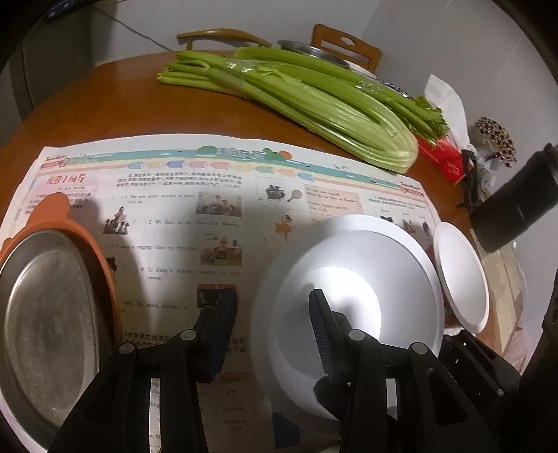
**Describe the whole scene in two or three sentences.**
A wooden table holds a large printed sheet with small pictures and text, with a bunch of celery lying behind it. White cups and a metal bowl sit on or beside the sheet, and black gripper fingers reach in from the bottom. Wooden chair backs and a pale wall are visible in the background.

**Check if the printed paper sheet at (167, 222) is closer to camera than the spot at (443, 156).**
yes

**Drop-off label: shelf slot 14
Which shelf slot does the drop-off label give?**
Slot 14

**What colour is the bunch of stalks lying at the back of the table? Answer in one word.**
Green

**Could you tell me how far apart the spot at (443, 156) and the printed paper sheet at (167, 222) really are?**
~0.462 m

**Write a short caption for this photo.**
Gripper reaching over a cluttered table

**Depth comparison between the spot at (232, 347) and the spot at (115, 335): which is farther?**
Farther: the spot at (232, 347)

